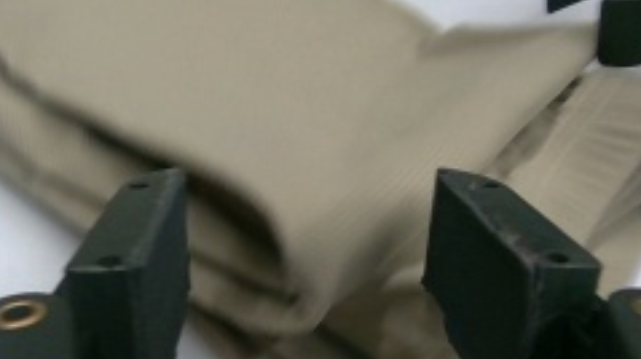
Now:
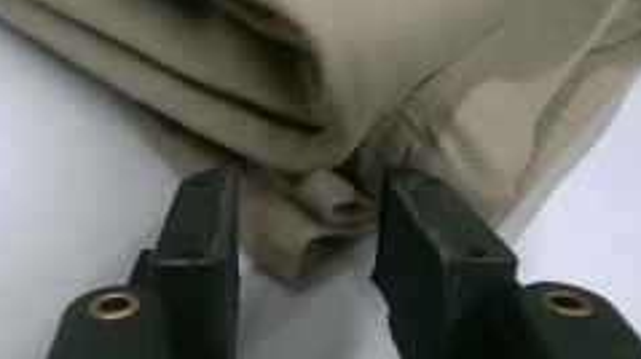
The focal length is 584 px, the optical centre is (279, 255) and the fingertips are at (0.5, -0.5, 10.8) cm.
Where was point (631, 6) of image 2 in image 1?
[631, 183]
